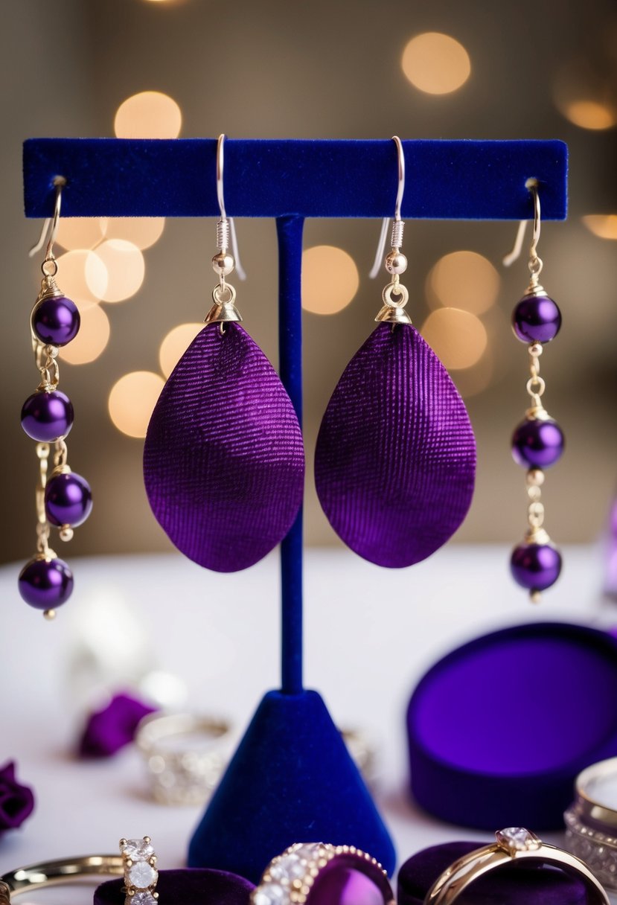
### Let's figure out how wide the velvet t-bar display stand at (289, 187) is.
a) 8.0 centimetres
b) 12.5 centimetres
a

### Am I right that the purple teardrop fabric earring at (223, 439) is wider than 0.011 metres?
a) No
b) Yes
b

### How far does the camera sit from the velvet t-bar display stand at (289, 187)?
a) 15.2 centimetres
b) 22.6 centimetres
b

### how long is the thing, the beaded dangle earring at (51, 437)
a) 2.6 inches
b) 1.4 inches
a

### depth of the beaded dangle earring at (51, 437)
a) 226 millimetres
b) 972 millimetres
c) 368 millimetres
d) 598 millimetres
a

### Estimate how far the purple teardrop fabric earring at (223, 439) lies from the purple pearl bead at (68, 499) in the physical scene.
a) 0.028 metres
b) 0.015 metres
a

